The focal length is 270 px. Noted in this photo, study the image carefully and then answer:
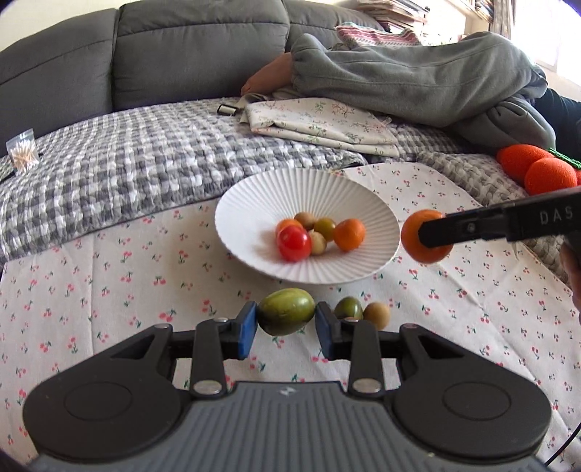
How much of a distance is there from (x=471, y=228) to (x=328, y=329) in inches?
3.91

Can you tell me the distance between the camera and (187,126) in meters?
0.474

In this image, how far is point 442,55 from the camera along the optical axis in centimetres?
52.5

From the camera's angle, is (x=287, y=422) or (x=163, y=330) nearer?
(x=287, y=422)

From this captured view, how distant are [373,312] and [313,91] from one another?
58.1 cm

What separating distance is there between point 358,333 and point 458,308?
24.5cm

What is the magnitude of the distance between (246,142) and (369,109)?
0.363 meters

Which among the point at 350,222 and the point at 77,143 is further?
the point at 77,143

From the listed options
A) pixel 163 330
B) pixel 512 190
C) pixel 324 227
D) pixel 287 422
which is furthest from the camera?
pixel 512 190

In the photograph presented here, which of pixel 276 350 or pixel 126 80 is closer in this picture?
pixel 276 350

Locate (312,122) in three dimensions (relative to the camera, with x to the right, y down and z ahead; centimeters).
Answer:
(5.3, -25.3, 52.1)

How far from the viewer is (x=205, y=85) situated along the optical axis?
0.691m

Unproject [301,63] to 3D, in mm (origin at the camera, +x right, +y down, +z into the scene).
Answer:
(37, -448, 562)

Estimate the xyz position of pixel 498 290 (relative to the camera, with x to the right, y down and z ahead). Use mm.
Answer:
(284, 62, 278)

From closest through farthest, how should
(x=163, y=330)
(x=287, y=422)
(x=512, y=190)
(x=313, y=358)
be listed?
(x=287, y=422) < (x=163, y=330) < (x=313, y=358) < (x=512, y=190)

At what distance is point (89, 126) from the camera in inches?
20.68

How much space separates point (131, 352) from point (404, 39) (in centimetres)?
101.9

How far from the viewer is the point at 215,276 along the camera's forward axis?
0.281 m

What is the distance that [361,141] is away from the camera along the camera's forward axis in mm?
495

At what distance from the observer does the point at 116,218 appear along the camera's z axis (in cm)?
32.0

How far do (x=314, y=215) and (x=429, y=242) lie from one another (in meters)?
0.215

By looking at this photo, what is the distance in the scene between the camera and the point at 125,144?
0.386m

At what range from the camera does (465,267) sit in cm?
31.2
